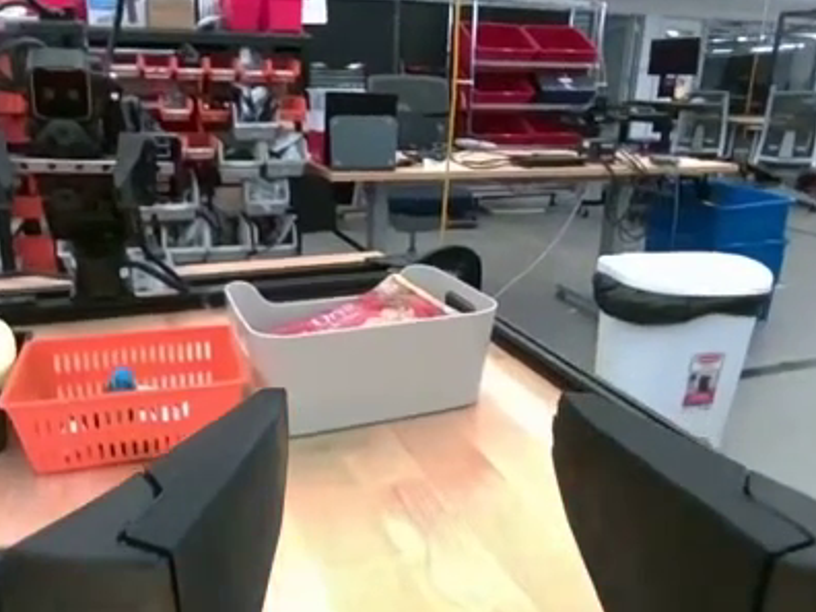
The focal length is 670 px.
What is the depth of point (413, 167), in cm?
231.8
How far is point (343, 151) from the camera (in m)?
2.240
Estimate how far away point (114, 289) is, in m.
0.696
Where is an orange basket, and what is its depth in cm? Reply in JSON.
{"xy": [87, 427], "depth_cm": 41.3}
